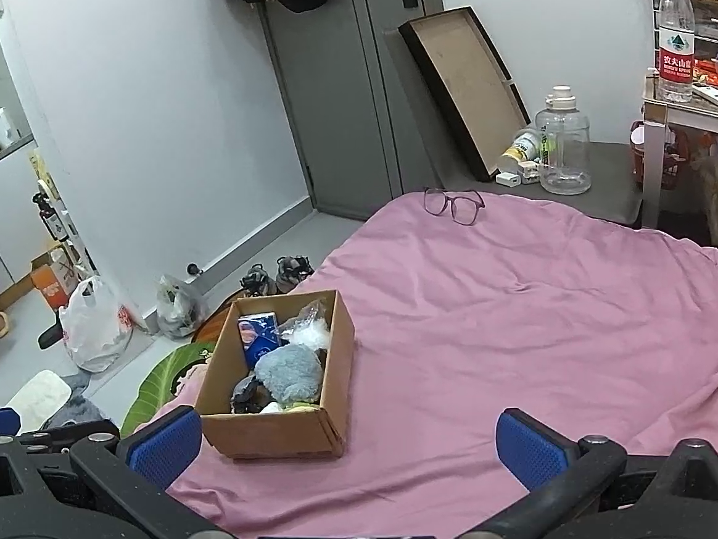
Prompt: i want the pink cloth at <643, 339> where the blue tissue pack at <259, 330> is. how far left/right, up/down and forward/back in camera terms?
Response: left 49.5 cm / up 0.9 cm / forward 11.3 cm

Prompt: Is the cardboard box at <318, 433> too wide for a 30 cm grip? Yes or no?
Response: no

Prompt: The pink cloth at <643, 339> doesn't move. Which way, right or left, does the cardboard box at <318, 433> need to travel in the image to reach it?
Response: right

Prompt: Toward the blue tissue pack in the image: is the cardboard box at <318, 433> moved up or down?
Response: up

